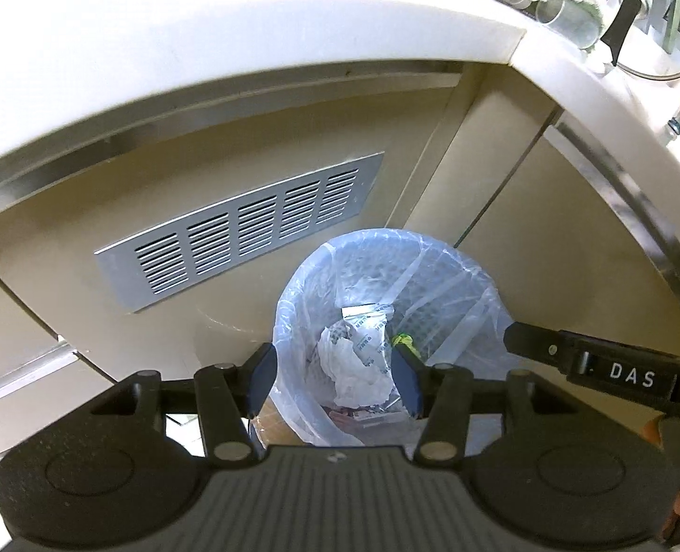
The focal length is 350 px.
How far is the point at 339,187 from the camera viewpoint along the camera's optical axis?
27.8cm

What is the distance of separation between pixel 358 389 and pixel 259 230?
0.25m

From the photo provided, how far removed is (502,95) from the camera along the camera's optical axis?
26.0 cm

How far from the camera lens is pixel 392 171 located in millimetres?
310

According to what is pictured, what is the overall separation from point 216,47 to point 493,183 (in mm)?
287

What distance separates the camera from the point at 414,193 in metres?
0.38

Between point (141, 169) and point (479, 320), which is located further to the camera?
point (479, 320)

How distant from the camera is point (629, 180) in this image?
19.6 centimetres

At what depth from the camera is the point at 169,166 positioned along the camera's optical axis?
0.528ft

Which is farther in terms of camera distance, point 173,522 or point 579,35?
point 579,35

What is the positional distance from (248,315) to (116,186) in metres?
0.24

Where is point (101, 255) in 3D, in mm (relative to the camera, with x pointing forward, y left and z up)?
(174, 141, 11)

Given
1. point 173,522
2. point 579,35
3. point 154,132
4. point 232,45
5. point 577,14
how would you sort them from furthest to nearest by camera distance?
point 579,35
point 577,14
point 154,132
point 232,45
point 173,522

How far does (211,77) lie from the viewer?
0.369 ft

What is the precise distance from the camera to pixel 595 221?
0.777 feet

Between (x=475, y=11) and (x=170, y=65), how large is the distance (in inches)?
7.12

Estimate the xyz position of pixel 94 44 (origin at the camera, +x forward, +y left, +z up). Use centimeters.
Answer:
(7.2, 7.7, 7.2)

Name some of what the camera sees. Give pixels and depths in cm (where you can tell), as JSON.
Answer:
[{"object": "silver foil packet", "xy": [369, 320], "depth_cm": 43.0}, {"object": "crumpled white tissue", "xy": [355, 372], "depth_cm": 41.8}, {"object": "white perforated bin", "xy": [392, 240], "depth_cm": 36.4}, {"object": "grey vent grille", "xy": [241, 236], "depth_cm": 25.3}, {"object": "black knife handle", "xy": [621, 19]}, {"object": "green wrapper", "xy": [404, 340]}]
